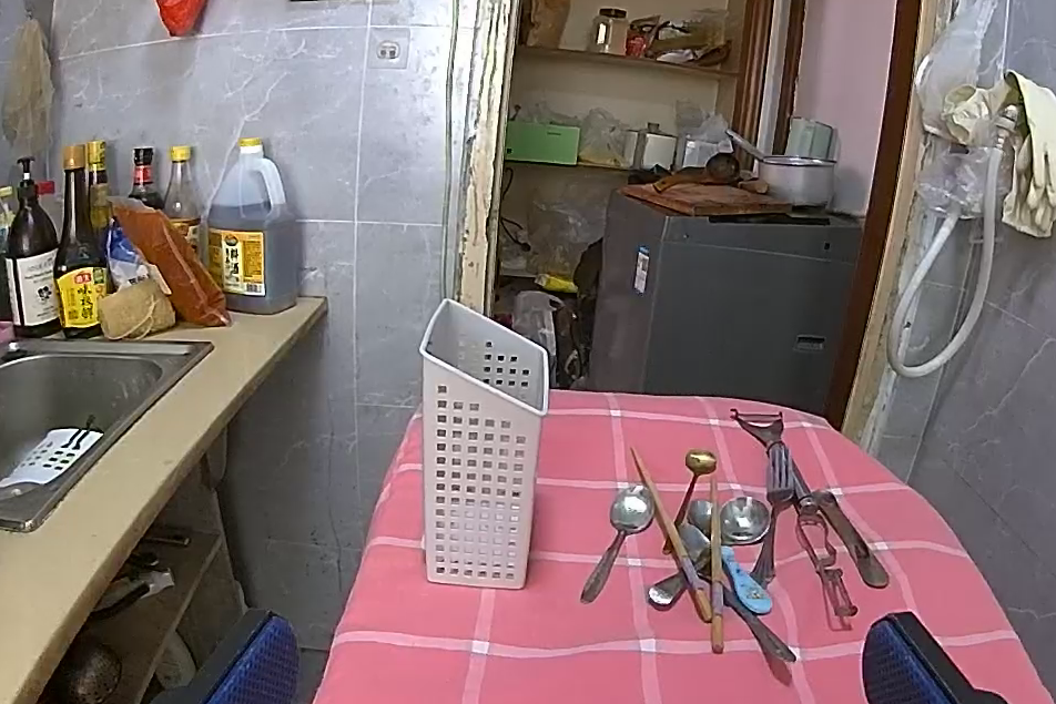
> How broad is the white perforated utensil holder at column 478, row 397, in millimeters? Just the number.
70
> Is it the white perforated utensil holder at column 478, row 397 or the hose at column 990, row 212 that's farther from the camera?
hose
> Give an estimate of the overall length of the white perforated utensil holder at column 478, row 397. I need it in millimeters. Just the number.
191
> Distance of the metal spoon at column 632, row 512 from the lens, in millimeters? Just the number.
544
